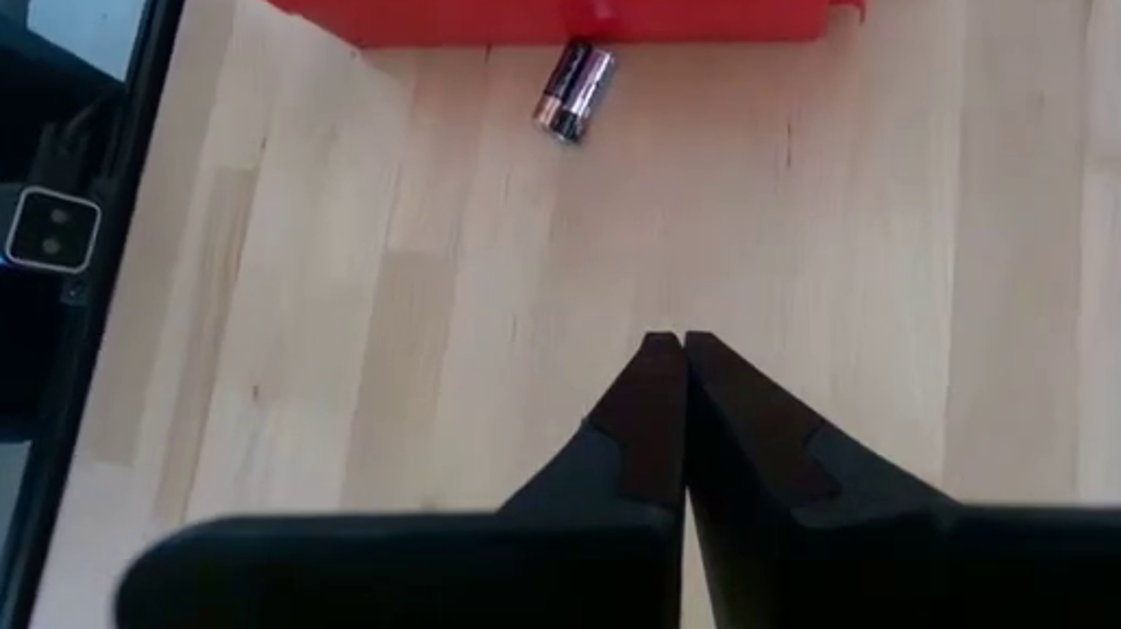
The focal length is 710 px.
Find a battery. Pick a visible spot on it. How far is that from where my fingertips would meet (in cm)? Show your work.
Where the fingertips would meet: pixel (681, 373), depth ≈ 10.9 cm
Battery: pixel (560, 83), depth ≈ 35.7 cm
Forward = object depth − fingertip depth = 35.7 − 10.9 = 24.8 cm
Right of the fingertips ≈ -3.7 cm
Down from the fingertips ≈ -10.4 cm
Distance = √(forward² + right² + down²) = √(24.8² + (-3.7)² + (-10.4)²) = 27.1 cm
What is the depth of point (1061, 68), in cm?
30.9
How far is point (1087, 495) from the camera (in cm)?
27.5
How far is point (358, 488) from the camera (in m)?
0.358
